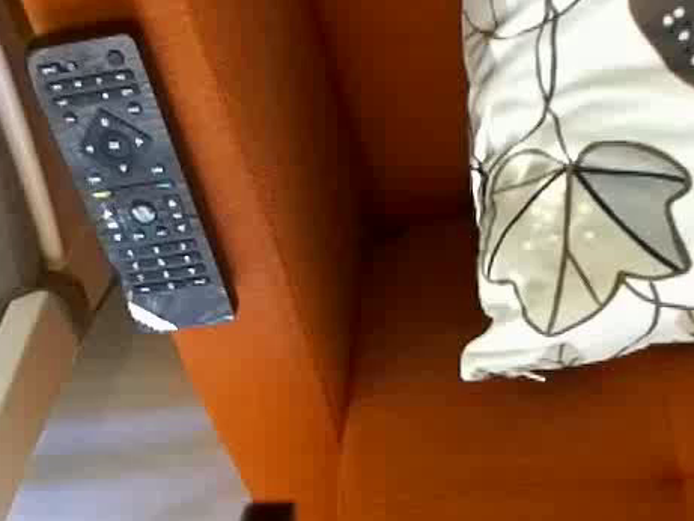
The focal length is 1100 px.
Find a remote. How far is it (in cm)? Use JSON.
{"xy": [94, 83], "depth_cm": 49.2}
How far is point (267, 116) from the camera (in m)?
0.58
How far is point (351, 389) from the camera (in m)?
0.68
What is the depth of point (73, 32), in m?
0.49
